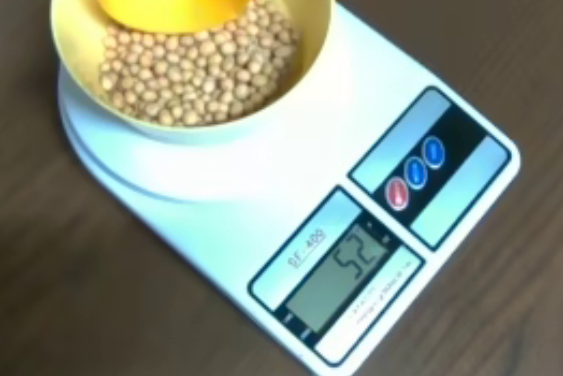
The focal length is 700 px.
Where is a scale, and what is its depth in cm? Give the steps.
Position in the image: (319, 213)
Opposite edges: (179, 253), (370, 28)
Span in the image = √((370 - 179)² + (253 - 28)²) = 295 px
True span ≈ 15.0 cm
Distance = focal length · true span / span in the image = 700 · 15.0 / 295 = 35.6 cm
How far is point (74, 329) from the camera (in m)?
0.329
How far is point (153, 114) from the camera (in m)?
0.305
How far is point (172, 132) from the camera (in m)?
0.276
